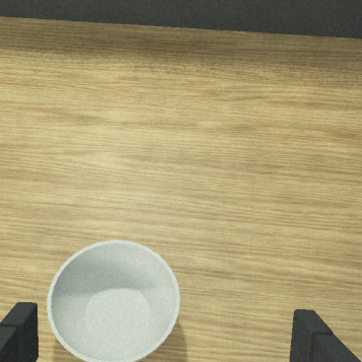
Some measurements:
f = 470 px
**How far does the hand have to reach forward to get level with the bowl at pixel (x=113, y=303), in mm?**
215 mm

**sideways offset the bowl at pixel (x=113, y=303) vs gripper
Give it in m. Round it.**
Left: 0.04 m

